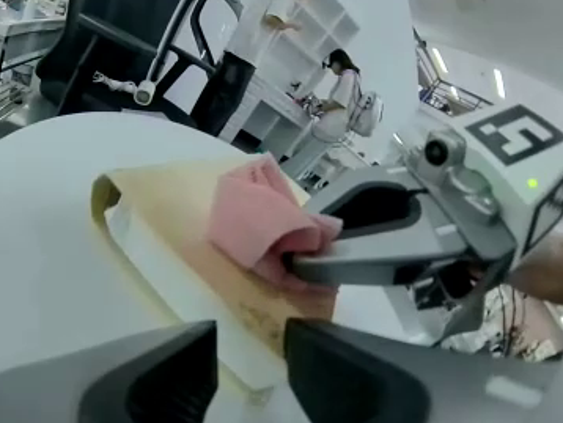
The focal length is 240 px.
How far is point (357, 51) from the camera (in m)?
2.436
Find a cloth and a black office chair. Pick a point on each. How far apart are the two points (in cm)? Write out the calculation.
Cloth: pixel (258, 214), depth ~ 11.5 cm
Black office chair: pixel (131, 7), depth ~ 77.4 cm
Gap in the image plane ~ 97.2 cm
Depth gap = 77.4 - 11.5 = 65.9 cm
Total distance = sqrt(gap in the image plane**2 + depth gap**2) = sqrt(97.2**2 + 65.9**2) = 117.4 cm
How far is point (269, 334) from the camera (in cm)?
11.1
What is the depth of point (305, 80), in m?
2.586
